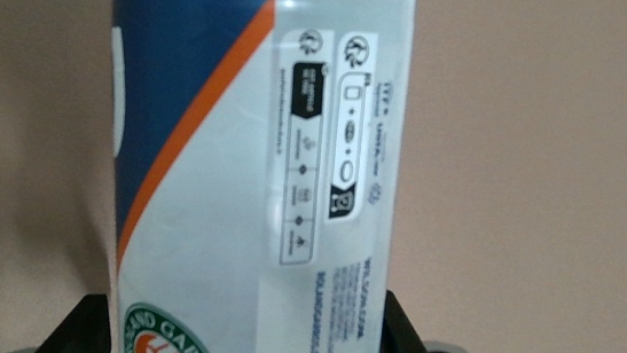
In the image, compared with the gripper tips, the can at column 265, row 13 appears higher.
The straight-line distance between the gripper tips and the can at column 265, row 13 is 117mm.
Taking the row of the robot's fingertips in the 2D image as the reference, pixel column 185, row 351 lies below it.
